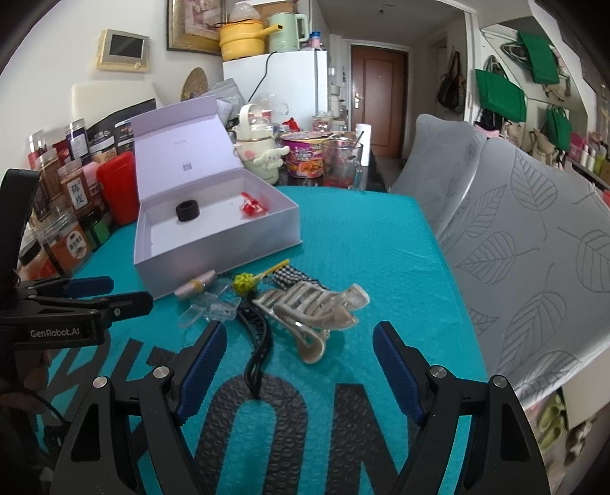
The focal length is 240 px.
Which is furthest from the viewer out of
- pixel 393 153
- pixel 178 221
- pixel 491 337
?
pixel 393 153

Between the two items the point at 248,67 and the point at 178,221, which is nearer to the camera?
the point at 178,221

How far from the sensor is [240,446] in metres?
0.132

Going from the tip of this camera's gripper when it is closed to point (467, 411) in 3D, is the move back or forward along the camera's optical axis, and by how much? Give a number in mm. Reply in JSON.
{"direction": "back", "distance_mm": 73}

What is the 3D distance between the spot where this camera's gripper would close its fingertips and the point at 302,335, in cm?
8.1

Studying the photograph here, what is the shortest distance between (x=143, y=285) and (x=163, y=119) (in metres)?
0.419

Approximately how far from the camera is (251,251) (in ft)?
0.970

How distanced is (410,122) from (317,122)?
3124 millimetres

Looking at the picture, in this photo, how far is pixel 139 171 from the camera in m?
0.380

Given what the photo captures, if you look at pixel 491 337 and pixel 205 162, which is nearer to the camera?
pixel 491 337

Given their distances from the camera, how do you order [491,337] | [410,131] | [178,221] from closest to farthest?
[491,337]
[178,221]
[410,131]

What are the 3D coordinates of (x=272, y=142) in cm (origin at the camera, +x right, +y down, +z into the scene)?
(-6.0, -25.4, 46.0)

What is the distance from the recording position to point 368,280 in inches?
10.51

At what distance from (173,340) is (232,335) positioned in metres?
0.066

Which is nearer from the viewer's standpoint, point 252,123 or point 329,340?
point 329,340

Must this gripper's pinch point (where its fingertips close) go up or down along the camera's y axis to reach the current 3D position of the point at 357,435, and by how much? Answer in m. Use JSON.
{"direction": "down", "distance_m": 0.097}

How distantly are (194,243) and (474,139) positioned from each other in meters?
0.668

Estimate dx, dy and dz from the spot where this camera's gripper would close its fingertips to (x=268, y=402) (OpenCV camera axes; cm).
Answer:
(-2.7, 7.9, 3.5)

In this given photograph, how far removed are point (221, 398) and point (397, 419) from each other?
0.477ft

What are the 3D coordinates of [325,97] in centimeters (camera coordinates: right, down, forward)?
(11.4, -74.2, 88.5)

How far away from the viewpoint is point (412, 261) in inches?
11.08

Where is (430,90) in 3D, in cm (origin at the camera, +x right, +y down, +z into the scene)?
(166.5, -216.9, 206.1)

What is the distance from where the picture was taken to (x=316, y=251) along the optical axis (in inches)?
12.38

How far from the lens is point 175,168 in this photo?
0.402 m

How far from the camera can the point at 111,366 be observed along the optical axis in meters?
0.172

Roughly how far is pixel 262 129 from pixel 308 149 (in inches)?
5.06

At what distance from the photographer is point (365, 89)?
288.1cm
